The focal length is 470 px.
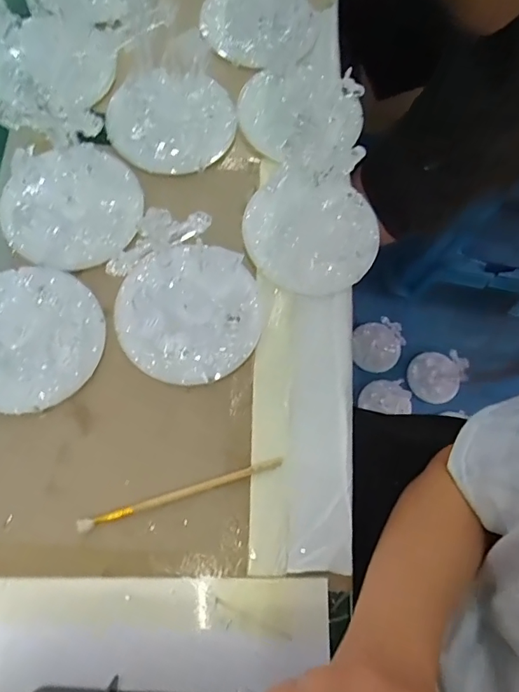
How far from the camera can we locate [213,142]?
1.585ft

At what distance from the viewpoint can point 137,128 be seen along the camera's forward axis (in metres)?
0.45

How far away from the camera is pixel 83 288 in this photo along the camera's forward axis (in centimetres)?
42.6

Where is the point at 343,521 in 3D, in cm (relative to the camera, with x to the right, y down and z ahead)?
(6.8, 14.3, 38.4)

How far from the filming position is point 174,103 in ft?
1.52

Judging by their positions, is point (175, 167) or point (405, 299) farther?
point (405, 299)

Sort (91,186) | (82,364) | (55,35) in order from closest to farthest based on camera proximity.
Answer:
(82,364) < (91,186) < (55,35)

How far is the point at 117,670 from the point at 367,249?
0.40m

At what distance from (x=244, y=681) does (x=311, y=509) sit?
131mm

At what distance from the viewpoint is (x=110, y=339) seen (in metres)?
0.41

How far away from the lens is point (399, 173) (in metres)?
1.18

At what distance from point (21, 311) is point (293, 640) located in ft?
1.12

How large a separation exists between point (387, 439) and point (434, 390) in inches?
24.83

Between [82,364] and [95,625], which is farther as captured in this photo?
[82,364]

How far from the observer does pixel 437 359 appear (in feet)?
3.82

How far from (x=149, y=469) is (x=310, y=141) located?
34.3cm

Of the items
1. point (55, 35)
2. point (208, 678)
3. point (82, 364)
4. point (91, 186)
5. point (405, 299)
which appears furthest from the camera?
point (405, 299)

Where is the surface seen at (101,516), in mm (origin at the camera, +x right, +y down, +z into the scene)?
(-125, 135, 373)

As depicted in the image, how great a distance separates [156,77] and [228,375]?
0.968ft

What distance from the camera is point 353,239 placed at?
44.9 cm

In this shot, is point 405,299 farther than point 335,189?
Yes

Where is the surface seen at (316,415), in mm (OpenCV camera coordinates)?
(50, 62, 418)

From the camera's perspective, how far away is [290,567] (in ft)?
1.22
